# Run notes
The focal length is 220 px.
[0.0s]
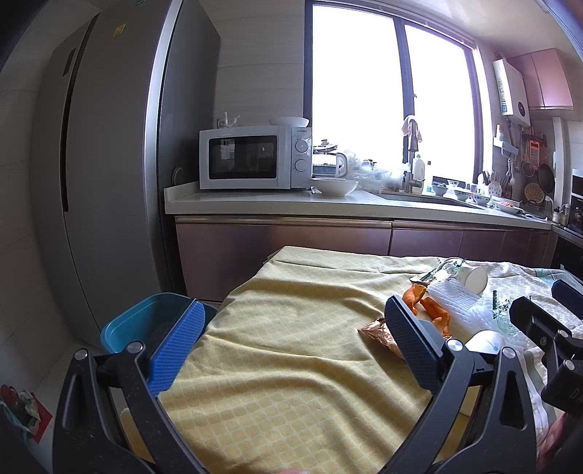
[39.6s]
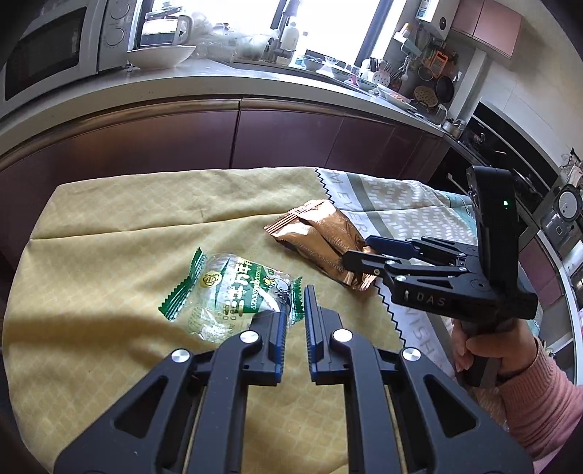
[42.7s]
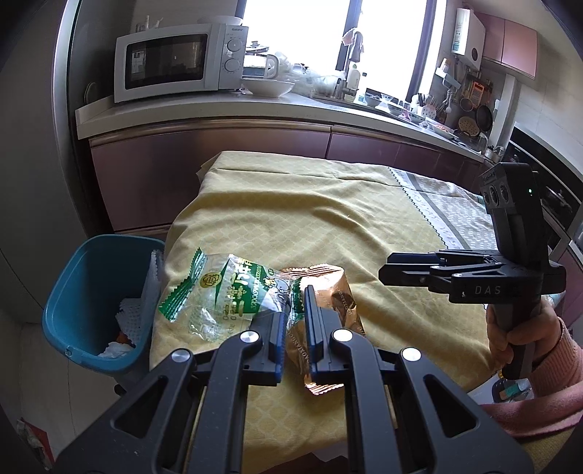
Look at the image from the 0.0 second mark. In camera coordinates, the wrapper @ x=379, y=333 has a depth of twenty-two centimetres.
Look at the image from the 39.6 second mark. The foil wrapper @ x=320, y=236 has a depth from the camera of twenty-one centimetres.
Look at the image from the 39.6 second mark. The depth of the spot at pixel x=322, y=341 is eight centimetres.
